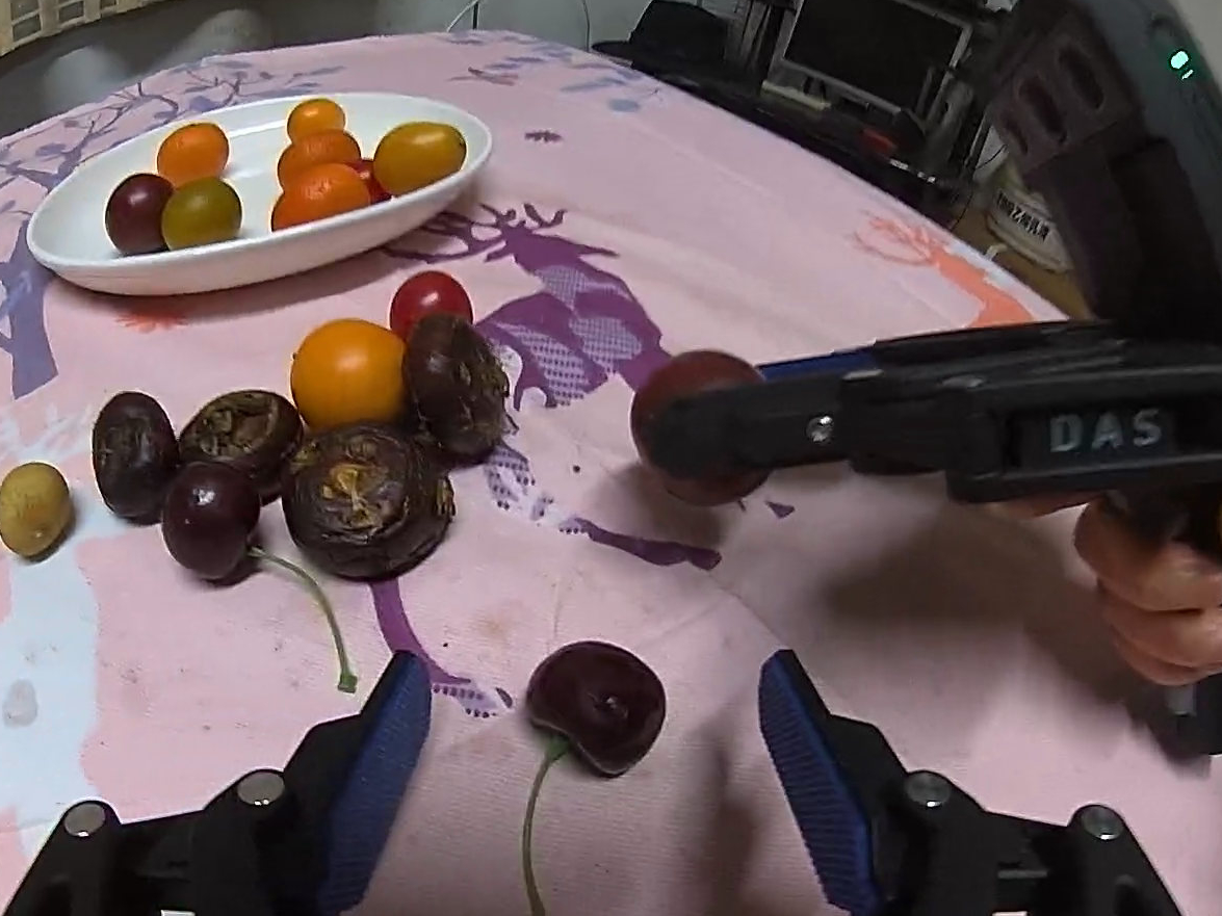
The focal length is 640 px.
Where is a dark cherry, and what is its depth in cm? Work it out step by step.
Pixel: (597, 705)
Edges: (545, 660), (652, 745)
Apparent size = √((652 − 545)² + (745 − 660)²) = 137 px
True size ≈ 2.9 cm
Distance from the camera = focal length × true size / apparent size = 640 × 2.9 / 137 = 13.5 cm
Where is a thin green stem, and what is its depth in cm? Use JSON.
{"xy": [528, 829], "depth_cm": 12.3}
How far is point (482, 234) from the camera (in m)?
0.28
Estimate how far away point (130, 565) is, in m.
0.14
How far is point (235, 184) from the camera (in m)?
0.29
